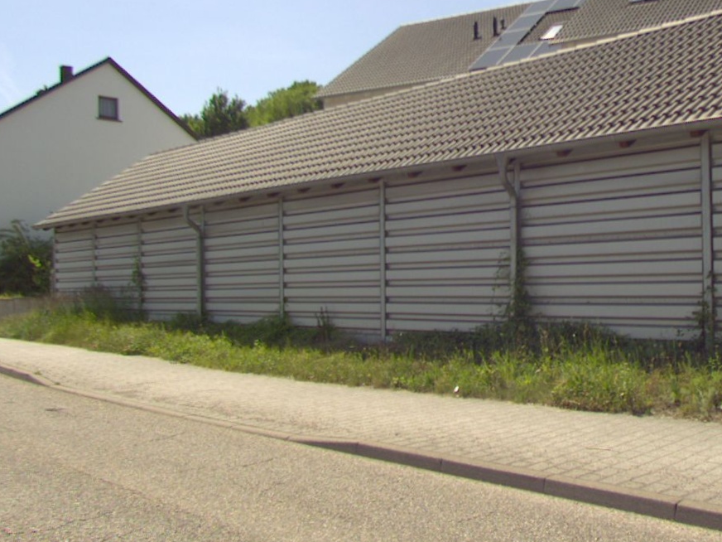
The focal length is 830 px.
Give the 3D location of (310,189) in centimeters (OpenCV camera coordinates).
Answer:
(-81, -132, 1417)

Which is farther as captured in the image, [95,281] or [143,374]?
[95,281]

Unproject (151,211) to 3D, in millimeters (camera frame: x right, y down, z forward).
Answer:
(-4193, -1167, 17842)

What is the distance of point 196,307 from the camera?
17003 mm

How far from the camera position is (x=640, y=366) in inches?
336

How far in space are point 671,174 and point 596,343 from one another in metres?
2.10

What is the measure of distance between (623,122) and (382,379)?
4.36 meters

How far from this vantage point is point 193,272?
17398 millimetres

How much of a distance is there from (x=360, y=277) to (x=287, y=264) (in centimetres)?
201

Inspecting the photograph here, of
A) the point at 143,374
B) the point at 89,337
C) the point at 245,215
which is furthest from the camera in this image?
the point at 89,337

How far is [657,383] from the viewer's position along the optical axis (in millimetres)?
7980

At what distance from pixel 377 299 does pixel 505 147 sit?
3.52 meters

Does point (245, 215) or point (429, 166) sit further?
point (245, 215)

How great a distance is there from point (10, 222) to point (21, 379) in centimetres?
2077

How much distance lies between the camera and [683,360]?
845 cm

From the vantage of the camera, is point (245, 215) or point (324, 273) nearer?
point (324, 273)

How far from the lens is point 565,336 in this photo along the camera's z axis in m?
9.96

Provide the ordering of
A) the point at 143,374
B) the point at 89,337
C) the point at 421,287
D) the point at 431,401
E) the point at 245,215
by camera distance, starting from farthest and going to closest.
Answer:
the point at 89,337, the point at 245,215, the point at 143,374, the point at 421,287, the point at 431,401

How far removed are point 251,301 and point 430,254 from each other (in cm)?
482

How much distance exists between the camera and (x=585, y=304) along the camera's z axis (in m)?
9.92

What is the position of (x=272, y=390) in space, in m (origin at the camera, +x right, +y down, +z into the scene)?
(-1.10, 1.52, 11.12)

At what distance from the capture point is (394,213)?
12673 millimetres

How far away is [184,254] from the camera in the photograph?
58.5 ft
